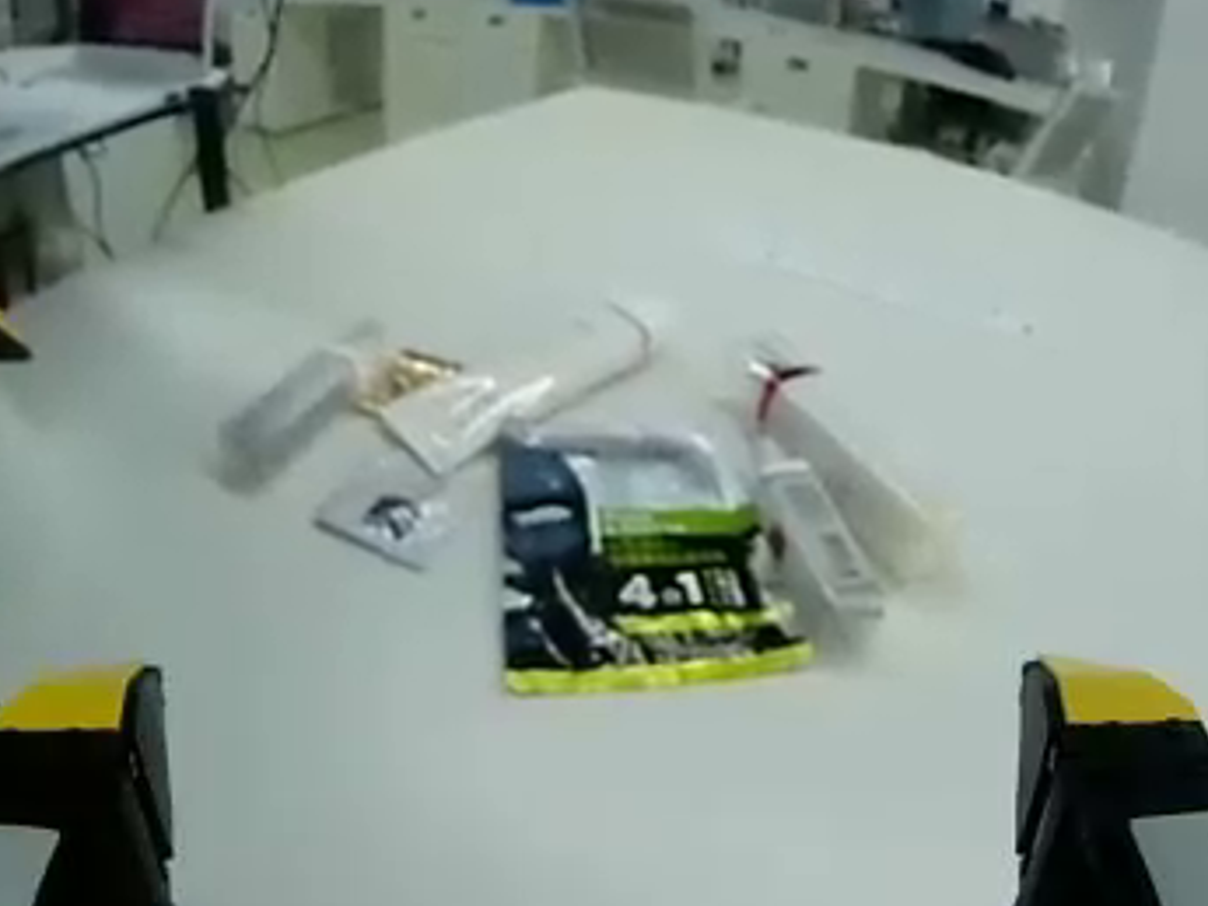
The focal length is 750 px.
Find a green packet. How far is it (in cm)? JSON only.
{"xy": [632, 585], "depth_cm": 29.8}
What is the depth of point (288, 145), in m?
3.252
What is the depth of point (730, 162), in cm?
87.6
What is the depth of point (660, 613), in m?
0.286
